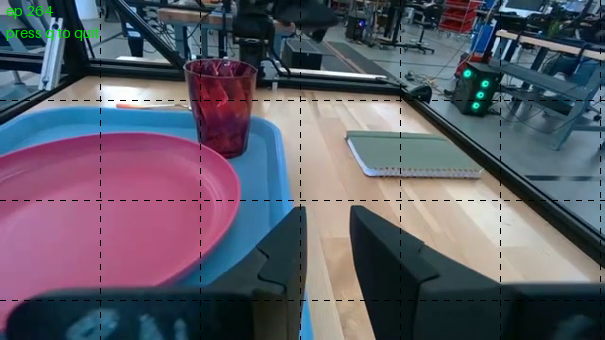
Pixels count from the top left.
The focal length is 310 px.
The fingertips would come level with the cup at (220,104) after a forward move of 10.8 inches.
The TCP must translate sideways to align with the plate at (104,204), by 8.2 inches left.
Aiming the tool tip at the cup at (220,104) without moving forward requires 4.3 inches left and 0.0 inches up.
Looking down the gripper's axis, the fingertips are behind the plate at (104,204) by 6.9 inches.
